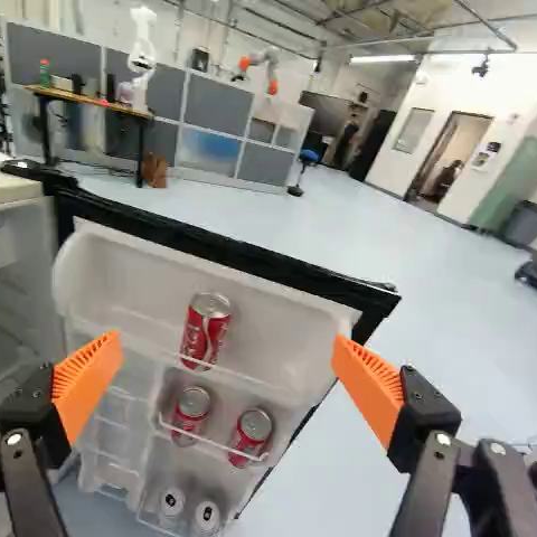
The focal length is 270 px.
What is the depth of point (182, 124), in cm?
321.5
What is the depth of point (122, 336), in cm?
37.5
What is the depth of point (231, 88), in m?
3.175
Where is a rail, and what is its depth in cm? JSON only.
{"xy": [247, 384], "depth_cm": 35.9}
